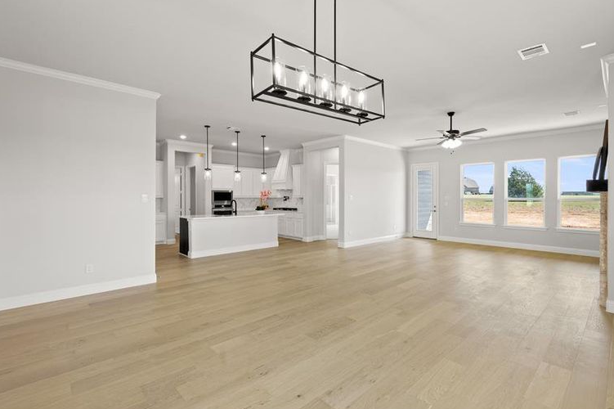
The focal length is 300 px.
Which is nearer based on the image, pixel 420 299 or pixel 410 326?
pixel 410 326

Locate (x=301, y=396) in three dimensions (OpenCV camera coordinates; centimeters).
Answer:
(-4, 127, 206)

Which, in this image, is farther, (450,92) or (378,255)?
(378,255)

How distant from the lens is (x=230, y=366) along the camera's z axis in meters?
2.40

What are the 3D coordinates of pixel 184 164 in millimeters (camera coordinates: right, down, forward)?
(-3815, -1240, 9317)

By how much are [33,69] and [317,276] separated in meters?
4.67

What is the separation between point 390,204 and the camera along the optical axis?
9.23 m

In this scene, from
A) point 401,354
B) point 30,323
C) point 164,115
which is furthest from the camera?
point 164,115

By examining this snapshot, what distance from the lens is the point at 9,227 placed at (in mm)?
3455

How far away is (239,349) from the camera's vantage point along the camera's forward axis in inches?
105

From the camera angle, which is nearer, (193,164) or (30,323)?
(30,323)

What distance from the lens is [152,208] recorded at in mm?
4477

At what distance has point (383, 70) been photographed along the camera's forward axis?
3.69 m

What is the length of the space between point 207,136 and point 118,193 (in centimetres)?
353

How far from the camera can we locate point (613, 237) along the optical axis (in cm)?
353

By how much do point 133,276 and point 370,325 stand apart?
3379 millimetres

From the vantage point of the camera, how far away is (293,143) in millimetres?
8744

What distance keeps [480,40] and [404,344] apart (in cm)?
301

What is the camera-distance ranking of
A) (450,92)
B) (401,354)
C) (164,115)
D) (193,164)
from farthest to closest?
1. (193,164)
2. (164,115)
3. (450,92)
4. (401,354)

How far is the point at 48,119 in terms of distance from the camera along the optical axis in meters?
3.65

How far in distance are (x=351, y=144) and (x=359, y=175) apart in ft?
2.83

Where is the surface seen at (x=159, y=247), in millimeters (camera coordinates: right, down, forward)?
(-3796, 1095, 7785)

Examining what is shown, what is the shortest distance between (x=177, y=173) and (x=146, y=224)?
5.34 metres
